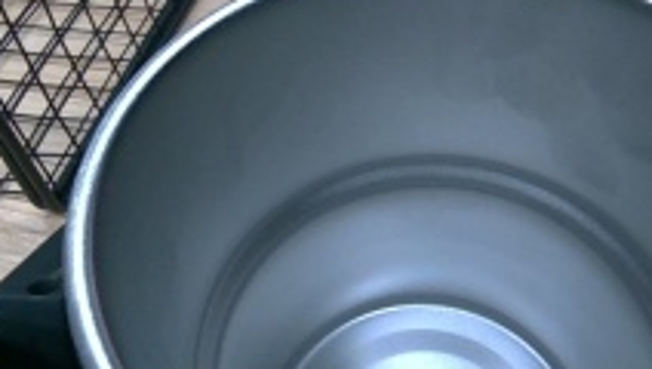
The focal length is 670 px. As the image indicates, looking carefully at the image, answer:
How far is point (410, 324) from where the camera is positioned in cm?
11.5

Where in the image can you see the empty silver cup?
(487, 262)

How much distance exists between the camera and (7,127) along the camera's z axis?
14.7cm

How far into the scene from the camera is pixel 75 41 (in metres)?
0.217

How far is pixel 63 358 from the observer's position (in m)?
0.071

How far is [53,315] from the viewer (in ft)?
0.227

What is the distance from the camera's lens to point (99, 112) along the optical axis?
19.5cm

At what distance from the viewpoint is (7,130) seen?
14.7cm

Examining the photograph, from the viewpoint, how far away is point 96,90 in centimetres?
20.1
